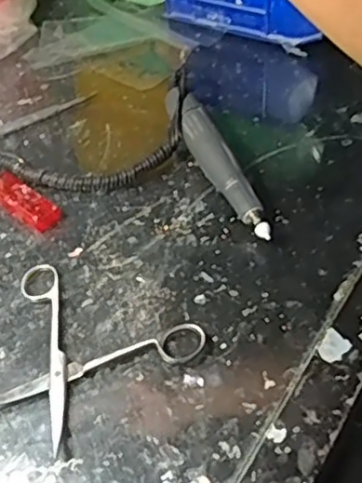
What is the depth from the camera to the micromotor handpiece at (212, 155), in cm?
48.1
